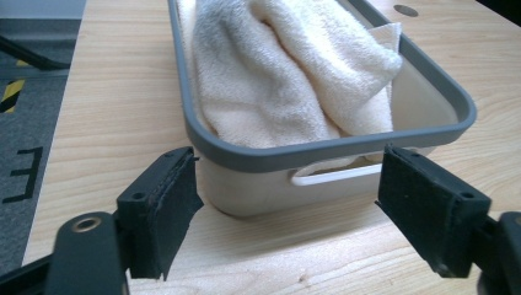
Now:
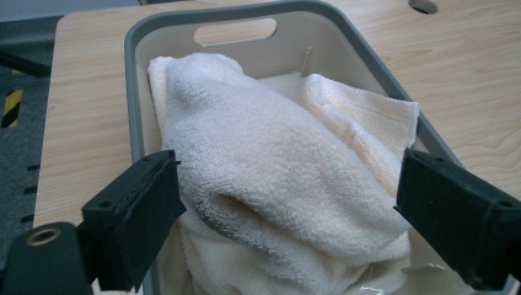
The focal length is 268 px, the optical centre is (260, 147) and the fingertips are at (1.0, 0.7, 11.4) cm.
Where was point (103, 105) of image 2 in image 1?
[128, 39]
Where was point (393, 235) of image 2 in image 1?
[380, 78]
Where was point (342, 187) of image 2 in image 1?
[341, 32]
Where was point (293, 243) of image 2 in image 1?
[301, 72]
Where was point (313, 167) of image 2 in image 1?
[320, 18]
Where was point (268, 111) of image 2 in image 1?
out of view
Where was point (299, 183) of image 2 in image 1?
[310, 21]
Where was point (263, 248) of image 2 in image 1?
[279, 70]
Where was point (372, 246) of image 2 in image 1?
[364, 85]
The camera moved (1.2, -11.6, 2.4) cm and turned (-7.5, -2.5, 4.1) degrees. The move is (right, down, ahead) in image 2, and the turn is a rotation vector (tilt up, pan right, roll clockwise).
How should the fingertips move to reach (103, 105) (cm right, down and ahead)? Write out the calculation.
In image 1: (128, 39)
Lens distortion: small
Corrected for the turn = (128, 39) rotated by (7.5, 2.5, -4.1) degrees = (126, 9)
Disparity in y = 9 - 105 = -96 px
Pixels from centre = 9 - 147 = -138 px
Depth = (focal length · move down - pixels from centre · move ahead) / disparity = (268 · (-11.6) - (-138) · 2.4) / (-96) = (-3108.8 - (-331.2)) / (-96) = -2777.6 / (-96) = 28.9 cm
Right of the camera ≈ -17.1 cm
Down from the camera ≈ -4.7 cm
From the fingertips = (right, down, depth) - fingertips = (-17.1, -4.7, 28.9) - (1.0, 0.7, 11.4) = (-18.1, -5.4, 17.5) cm
Would the fingertips close on that exact spot? no
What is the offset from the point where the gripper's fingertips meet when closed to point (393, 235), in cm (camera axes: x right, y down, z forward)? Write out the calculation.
In image 1: (380, 78)
Lens distortion: small
Corrected for the turn = (380, 78) rotated by (7.5, 2.5, -4.1) degrees = (393, 28)
Disparity in y = 28 - 235 = -207 px
Pixels from centre = 28 - 147 = -119 px
Depth = (focal length · move down - pixels from centre · move ahead) / disparity = (268 · (-11.6) - (-119) · 2.4) / (-207) = (-3108.8 - (-285.6)) / (-207) = -2823.2 / (-207) = 13.6 cm
Right of the camera = (x - centre x) · depth / focal length = (393 - 260) · 13.6 / 268 = 6.7 cm
Down from the camera = (y - centre y) · depth / focal length = (235 - 147) · 13.6 / 268 = 4.5 cm
From the fingertips = (right, down, depth) - fingertips = (6.7, 4.5, 13.6) - (1.0, 0.7, 11.4) = (5.7, 3.8, 2.2) cm
Would the fingertips close on that exact spot? no
